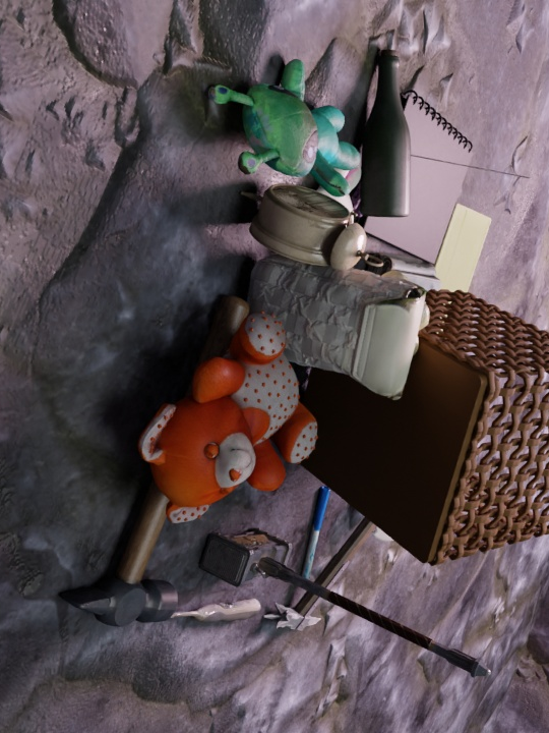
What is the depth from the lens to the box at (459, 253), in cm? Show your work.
Opposite edges: (471, 209), (444, 291)
Actual span across the view ≈ 12.2 cm
Span in the image = √((471 − 444)² + (291 − 209)²) = 86 px
Focal length ≈ 930 px
Depth = focal length × actual span / span in the image = 930 × 12.2 / 86 = 131.9 cm
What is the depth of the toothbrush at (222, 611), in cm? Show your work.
Opposite edges: (171, 617), (261, 606)
Actual span across the view ≈ 10.0 cm
Span in the image = √((261 − 171)² + (617 − 606)²) = 91 px
Depth = focal length × actual span / span in the image = 930 × 10.0 / 91 = 102.2 cm
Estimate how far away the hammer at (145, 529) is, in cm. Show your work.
Opposite edges: (247, 304), (80, 611)
Actual span across the view ≈ 32.5 cm
Span in the image = √((247 − 80)² + (611 − 304)²) = 349 px
Depth = focal length × actual span / span in the image = 930 × 32.5 / 349 = 86.6 cm
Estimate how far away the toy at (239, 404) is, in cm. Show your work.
Opposite edges: (296, 373), (164, 513)
Actual span across the view ≈ 17.0 cm
Span in the image = √((296 − 164)² + (513 − 373)²) = 192 px
Depth = focal length × actual span / span in the image = 930 × 17.0 / 192 = 82.3 cm
